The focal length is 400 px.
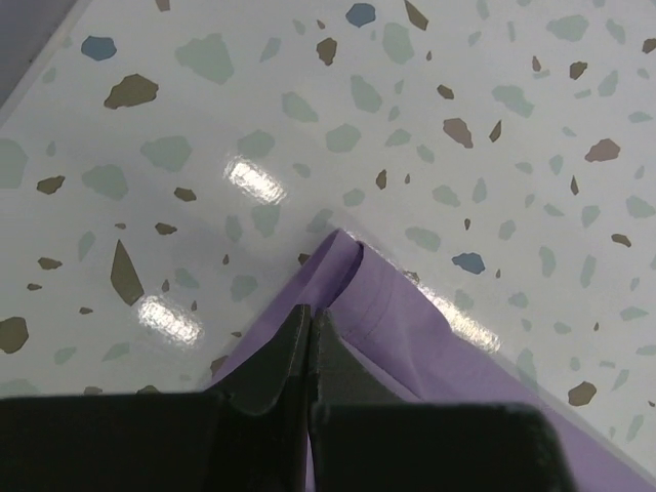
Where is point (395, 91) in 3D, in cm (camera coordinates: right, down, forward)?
(3.2, -8.4, 21.2)

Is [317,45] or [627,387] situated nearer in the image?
[317,45]

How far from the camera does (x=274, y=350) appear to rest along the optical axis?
0.100m

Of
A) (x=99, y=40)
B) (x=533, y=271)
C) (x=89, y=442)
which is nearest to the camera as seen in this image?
(x=89, y=442)

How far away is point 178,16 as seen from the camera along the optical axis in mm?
196

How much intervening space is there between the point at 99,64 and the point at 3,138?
58 millimetres

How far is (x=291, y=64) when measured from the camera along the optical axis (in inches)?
8.05

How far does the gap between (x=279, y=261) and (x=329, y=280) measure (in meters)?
0.028

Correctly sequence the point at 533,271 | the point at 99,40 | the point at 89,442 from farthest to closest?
the point at 533,271 → the point at 99,40 → the point at 89,442

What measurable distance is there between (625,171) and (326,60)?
0.185 meters

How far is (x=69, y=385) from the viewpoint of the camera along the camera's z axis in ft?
0.659

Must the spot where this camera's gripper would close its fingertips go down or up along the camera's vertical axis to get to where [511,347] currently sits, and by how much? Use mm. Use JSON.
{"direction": "down", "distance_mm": 33}

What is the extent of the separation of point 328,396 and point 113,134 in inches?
7.25

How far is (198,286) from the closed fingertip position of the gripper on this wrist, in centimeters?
8.5

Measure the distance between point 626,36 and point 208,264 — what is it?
26.8 cm

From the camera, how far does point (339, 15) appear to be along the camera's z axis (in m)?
0.206

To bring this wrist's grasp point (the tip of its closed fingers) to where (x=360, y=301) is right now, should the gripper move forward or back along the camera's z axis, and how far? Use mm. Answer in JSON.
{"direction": "forward", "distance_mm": 57}

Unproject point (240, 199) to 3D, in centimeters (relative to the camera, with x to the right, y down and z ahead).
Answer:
(-4.9, -2.6, 20.6)

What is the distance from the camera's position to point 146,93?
7.73 inches

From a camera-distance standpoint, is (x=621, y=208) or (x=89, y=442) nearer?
(x=89, y=442)

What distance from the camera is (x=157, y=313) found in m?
0.204

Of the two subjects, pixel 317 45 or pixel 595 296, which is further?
pixel 595 296

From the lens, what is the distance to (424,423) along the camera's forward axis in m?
0.032

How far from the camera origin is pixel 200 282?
206 mm

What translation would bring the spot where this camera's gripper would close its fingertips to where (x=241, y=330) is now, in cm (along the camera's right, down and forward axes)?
(-4.1, 1.8, 6.2)

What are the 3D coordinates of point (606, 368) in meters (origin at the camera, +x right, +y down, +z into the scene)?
(0.165, 0.072, 0.240)

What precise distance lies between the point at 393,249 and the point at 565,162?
0.113 m
